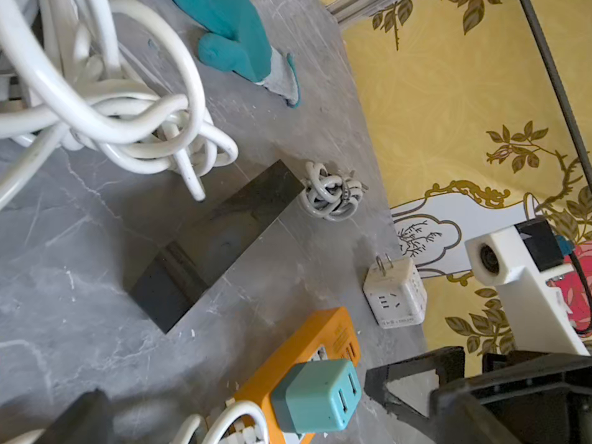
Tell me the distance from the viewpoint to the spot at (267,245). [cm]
37 centimeters.
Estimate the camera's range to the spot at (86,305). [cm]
22 centimeters.
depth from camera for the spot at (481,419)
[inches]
3 inches.
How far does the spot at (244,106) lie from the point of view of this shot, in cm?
39 centimeters.
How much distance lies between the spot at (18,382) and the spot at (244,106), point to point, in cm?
28 centimeters.
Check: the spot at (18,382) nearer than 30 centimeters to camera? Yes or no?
Yes.
